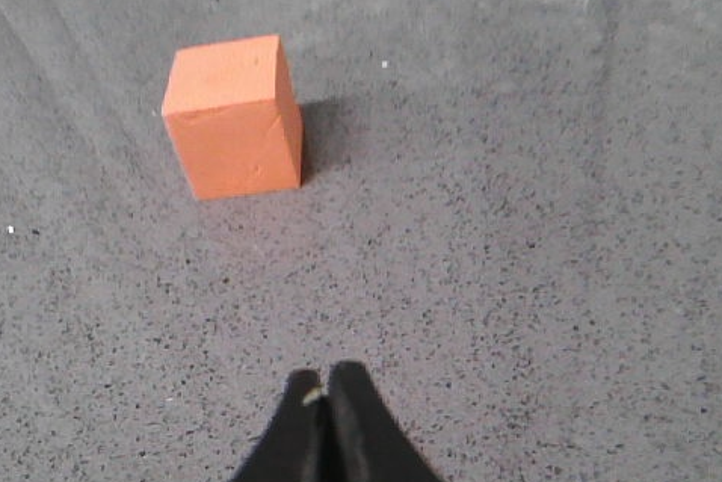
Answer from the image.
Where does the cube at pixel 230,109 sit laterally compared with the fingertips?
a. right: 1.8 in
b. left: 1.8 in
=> b. left: 1.8 in
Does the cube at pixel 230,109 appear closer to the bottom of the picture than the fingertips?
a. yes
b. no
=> b. no
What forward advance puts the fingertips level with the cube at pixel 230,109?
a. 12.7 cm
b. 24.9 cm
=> b. 24.9 cm
